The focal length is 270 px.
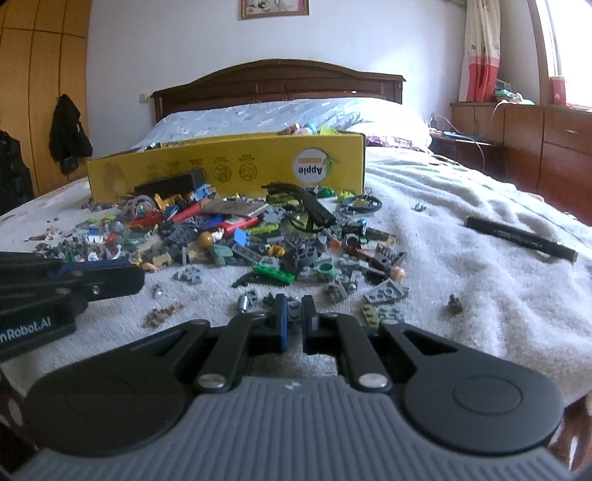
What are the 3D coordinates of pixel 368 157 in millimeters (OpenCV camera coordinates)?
(253, -261, 885)

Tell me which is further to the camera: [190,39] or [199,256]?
[190,39]

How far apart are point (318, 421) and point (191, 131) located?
1.86 m

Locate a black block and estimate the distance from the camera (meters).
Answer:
[170, 182], 0.336 meters

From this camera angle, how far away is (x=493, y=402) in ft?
0.13

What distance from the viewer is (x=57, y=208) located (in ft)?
1.54

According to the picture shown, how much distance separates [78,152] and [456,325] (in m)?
2.90

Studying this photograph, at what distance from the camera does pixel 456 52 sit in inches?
67.77

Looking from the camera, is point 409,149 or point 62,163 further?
point 62,163

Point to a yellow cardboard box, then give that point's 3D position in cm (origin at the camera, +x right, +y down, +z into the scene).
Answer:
[229, 166], at (-9.6, -10.3, 40.2)

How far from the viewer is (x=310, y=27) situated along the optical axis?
1787mm

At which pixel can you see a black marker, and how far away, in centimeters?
(522, 238), 21.9 centimeters

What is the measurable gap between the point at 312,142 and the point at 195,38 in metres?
2.32

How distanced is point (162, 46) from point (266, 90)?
3.690 ft

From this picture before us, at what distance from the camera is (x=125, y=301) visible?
0.584ft

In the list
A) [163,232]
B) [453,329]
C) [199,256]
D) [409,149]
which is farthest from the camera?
[409,149]

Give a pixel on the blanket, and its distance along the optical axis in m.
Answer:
(462, 207), 0.316 m

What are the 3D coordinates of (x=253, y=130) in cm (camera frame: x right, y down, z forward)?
(-23.4, -61.0, 152.5)

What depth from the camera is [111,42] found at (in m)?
1.79

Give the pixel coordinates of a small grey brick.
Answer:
(295, 306)

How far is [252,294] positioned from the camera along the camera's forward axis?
18.8 cm

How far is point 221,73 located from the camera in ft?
6.37
